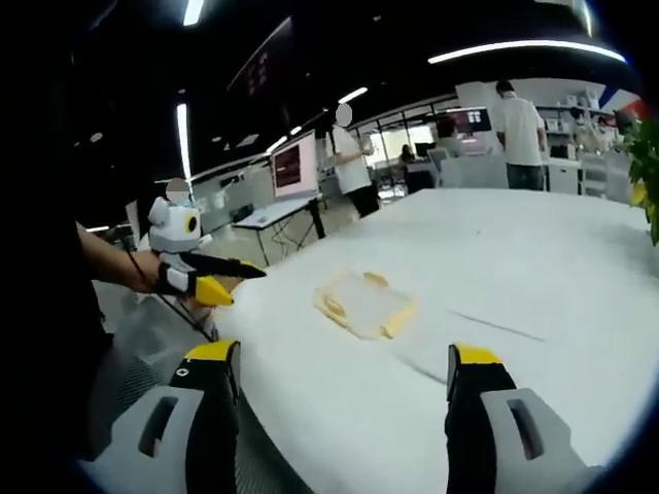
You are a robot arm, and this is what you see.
**Question:** Tell me how far it is between the spot at pixel (177, 253) and the spot at pixel (489, 224). Answer in meters. Just the number.
**Answer:** 0.708

**Question:** How much farther away does the spot at pixel (237, 171) sit than the spot at pixel (489, 224), in meters? Just the number.
**Answer:** 4.035

**Question:** Does the spot at pixel (177, 253) appear deeper in the image than the spot at pixel (425, 295)? Write 1 for yes and 0 for no.
**Answer:** 0

**Question:** closer one? the spot at pixel (405, 143) / the spot at pixel (240, 266)
**Answer:** spot at pixel (240, 266)

**Question:** Quick check: how far is the spot at pixel (405, 143) from the spot at pixel (425, 295), in meters? Just the number.
**Answer:** 5.081

**Question:** The spot at pixel (272, 345) is how far from the camera, in meters? Just the number.
**Answer:** 0.327

